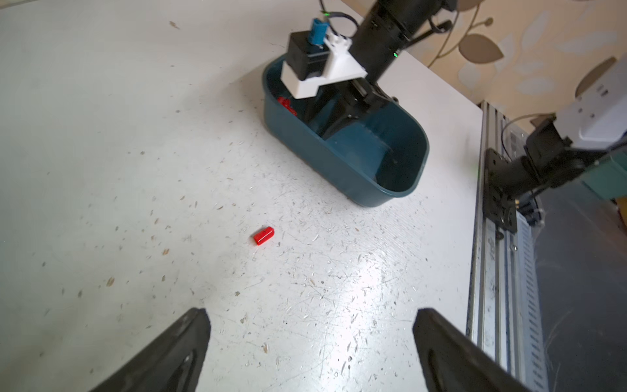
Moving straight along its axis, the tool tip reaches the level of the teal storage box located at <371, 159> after 28.8 centimetres.
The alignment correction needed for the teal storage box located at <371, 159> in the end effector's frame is 9.8 centimetres to the right and 3.0 centimetres down.
